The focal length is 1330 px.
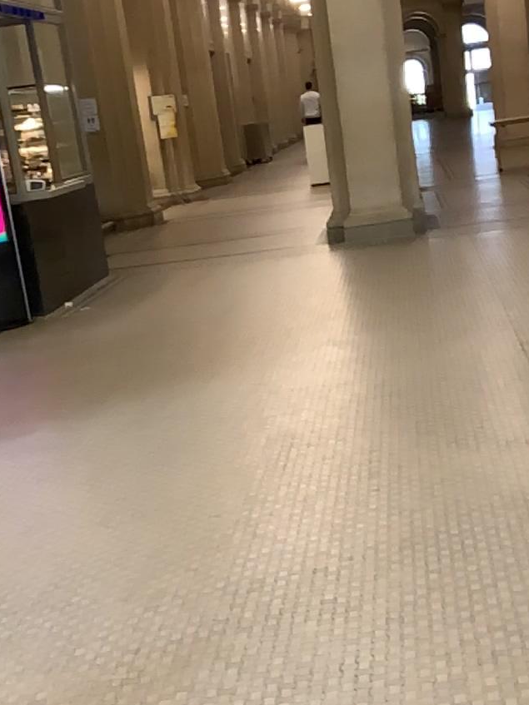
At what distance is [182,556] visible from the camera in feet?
14.6

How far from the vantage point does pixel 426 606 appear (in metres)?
3.75

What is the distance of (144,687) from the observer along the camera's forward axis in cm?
346

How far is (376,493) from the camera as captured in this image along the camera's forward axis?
4.79 m

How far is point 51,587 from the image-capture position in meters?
4.31
